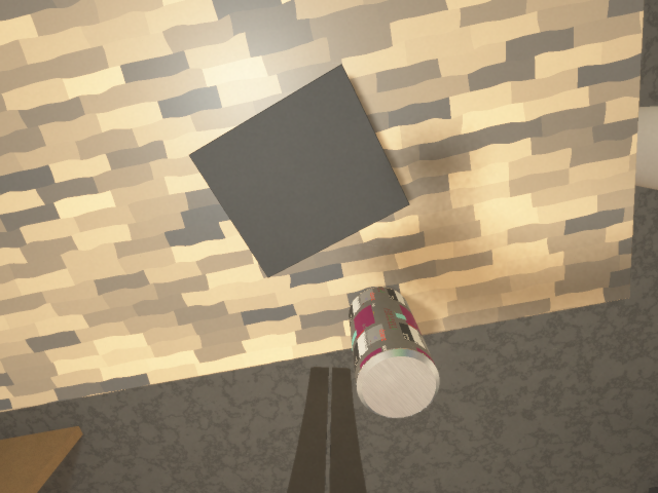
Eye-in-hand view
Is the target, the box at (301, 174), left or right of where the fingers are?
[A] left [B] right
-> A
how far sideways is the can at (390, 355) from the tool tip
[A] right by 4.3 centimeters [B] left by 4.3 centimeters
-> A
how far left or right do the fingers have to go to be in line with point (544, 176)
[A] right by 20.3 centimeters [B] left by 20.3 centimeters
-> A
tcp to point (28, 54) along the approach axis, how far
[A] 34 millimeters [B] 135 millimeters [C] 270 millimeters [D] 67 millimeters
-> C
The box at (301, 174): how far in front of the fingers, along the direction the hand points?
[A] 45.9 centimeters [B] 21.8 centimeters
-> B
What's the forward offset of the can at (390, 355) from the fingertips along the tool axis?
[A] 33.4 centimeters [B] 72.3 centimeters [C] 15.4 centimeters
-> C
